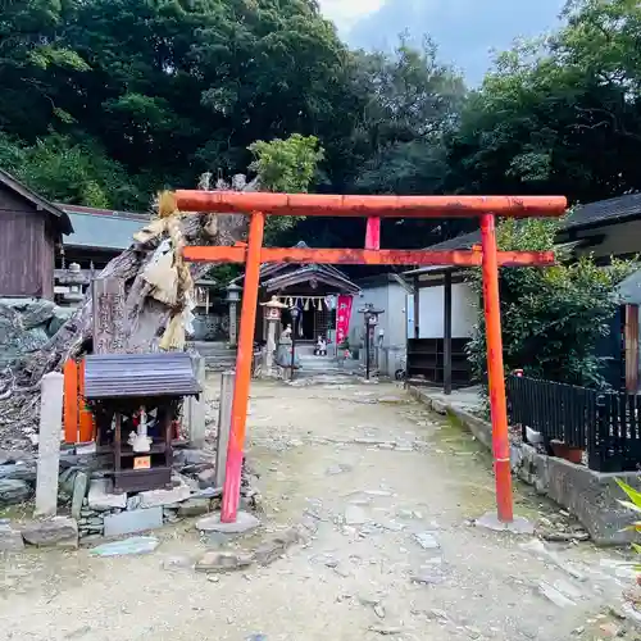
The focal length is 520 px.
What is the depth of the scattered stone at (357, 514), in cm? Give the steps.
Edge pixels: (344, 514), (367, 514)
Physical span ≈ 27.3 cm
Apparent span = 367 - 344 = 23 px
Depth = focal length × physical span / apparent span = 520 × 27.3 / 23 = 617.2 cm
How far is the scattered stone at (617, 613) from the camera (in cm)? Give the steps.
Edge pixels: (609, 612), (625, 614)
Physical span ≈ 13.2 cm
Apparent span = √((625 - 609)² + (614 - 612)²) = 16 px
Depth = focal length × physical span / apparent span = 520 × 13.2 / 16 = 429.0 cm
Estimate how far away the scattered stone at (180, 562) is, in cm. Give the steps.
Edge pixels: (162, 563), (193, 562)
Physical span ≈ 28.8 cm
Apparent span = √((193 - 162)² + (563 - 562)²) = 31 px
Depth = focal length × physical span / apparent span = 520 × 28.8 / 31 = 483.1 cm
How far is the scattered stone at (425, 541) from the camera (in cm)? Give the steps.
Edge pixels: (414, 539), (437, 539)
Physical span ≈ 23.9 cm
Apparent span = 437 - 414 = 23 px
Depth = focal length × physical span / apparent span = 520 × 23.9 / 23 = 540.3 cm
